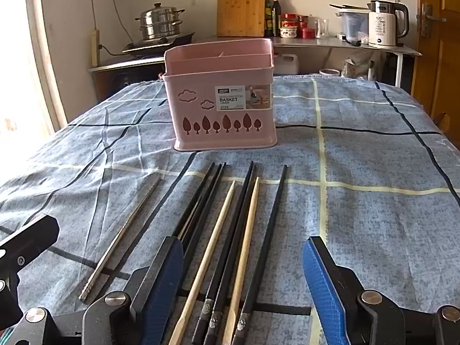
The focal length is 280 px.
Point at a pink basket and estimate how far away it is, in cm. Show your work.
Pixel: (218, 85)
Edge pixels: (167, 97), (271, 92)
Size in pixels = sqrt((271 - 167)^2 + (97 - 92)^2) = 104 px
Real size ≈ 13.8 cm
Depth = focal length * real size / size in pixels = 280 * 13.8 / 104 = 37.2 cm
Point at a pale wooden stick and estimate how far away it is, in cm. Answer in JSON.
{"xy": [174, 342], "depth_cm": 16.3}
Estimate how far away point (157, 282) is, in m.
0.084
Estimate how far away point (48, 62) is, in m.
1.198
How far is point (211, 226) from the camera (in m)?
0.263
